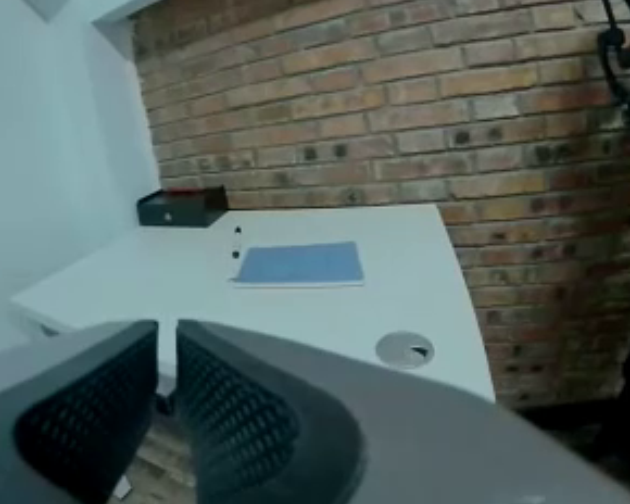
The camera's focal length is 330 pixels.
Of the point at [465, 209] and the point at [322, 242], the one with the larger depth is the point at [465, 209].
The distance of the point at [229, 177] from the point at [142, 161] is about 291 millimetres.
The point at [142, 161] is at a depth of 897 millimetres.
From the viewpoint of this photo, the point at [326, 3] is 689 millimetres away.
